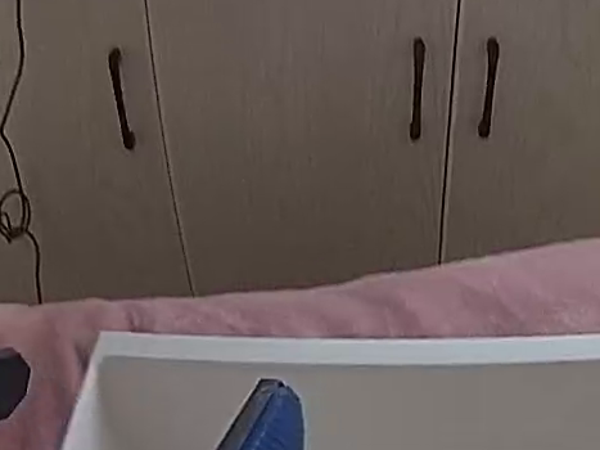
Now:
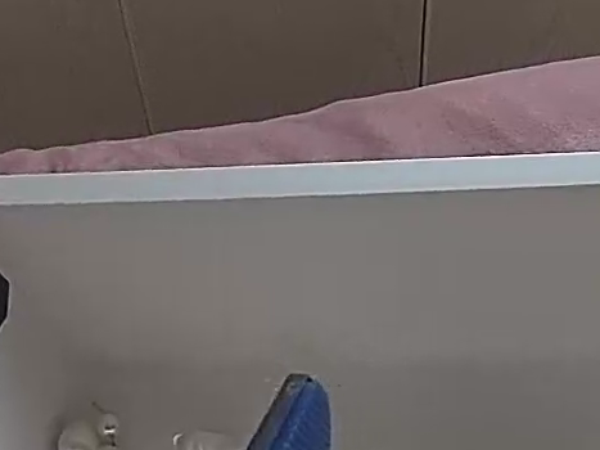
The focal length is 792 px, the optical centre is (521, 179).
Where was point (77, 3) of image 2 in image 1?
[128, 160]
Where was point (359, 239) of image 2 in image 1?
[401, 398]
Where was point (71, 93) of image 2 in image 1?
[118, 239]
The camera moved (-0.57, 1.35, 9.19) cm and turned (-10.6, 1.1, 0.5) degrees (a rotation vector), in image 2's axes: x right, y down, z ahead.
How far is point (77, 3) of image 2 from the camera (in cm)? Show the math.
In image 1: (128, 160)
Lens distortion: too large to triangulate
Depth ≈ 75.9 cm
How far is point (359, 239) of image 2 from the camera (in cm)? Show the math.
In image 1: (401, 398)
Lens distortion: too large to triangulate
Depth ≈ 25.8 cm
